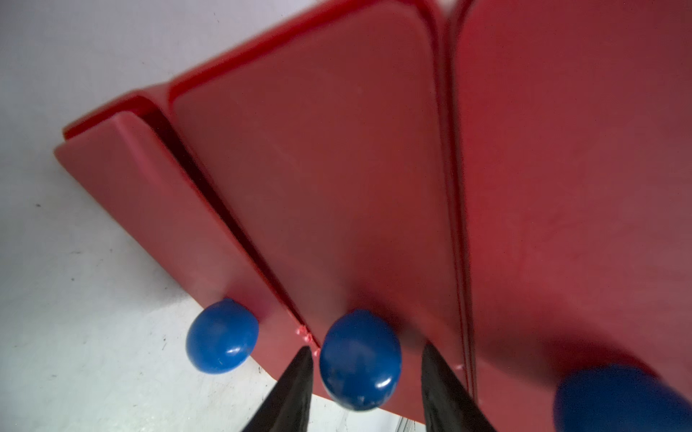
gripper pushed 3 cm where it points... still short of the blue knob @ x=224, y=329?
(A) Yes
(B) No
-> B
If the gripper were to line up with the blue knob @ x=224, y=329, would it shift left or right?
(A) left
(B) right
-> A
